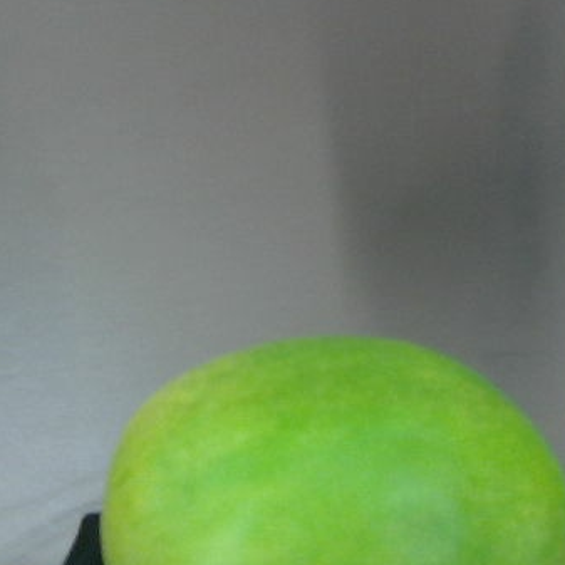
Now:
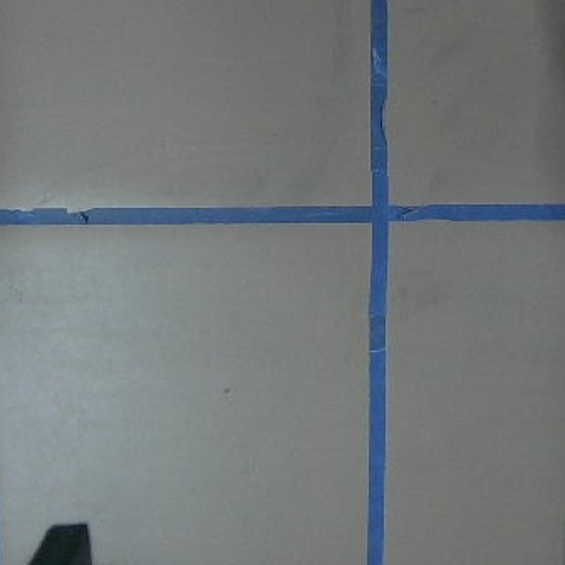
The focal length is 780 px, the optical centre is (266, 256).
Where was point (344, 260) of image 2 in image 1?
out of view
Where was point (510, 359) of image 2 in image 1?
out of view
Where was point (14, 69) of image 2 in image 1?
out of view
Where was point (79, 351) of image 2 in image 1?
out of view
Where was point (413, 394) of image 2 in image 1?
out of view
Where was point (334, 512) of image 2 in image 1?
out of view
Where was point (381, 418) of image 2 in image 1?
out of view
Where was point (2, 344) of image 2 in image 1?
out of view
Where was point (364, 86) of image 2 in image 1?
out of view
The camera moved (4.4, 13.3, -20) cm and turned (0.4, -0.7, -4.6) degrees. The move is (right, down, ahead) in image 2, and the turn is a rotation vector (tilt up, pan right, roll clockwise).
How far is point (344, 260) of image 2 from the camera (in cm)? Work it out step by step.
In image 1: out of view, so can't triangulate
Depth by eye ≈ 46.9 cm
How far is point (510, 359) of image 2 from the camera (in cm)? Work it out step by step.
In image 1: out of view, so can't triangulate
Depth by eye ≈ 47.3 cm
